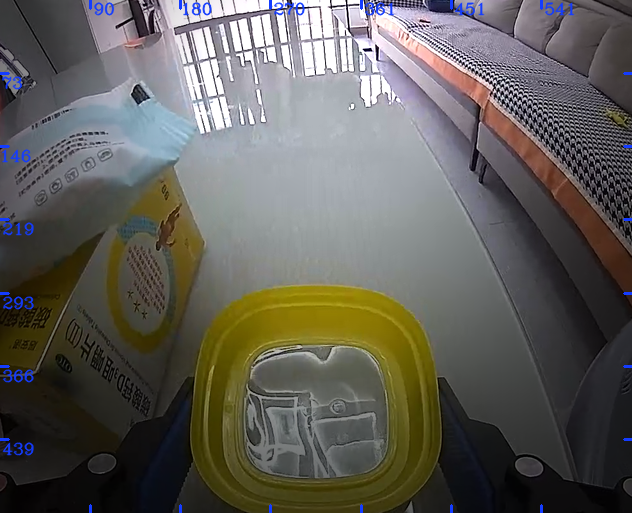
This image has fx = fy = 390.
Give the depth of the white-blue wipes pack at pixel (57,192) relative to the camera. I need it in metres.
0.084 meters.
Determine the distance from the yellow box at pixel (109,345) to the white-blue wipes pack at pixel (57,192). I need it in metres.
0.051 meters.
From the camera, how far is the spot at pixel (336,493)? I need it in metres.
0.085 meters.
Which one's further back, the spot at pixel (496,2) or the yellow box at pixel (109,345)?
The spot at pixel (496,2).
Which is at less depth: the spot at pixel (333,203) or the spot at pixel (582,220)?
The spot at pixel (333,203).
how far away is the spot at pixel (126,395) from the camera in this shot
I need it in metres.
0.115 meters.
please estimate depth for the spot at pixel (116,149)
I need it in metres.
0.092 meters.
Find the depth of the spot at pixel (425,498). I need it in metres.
0.108 meters.
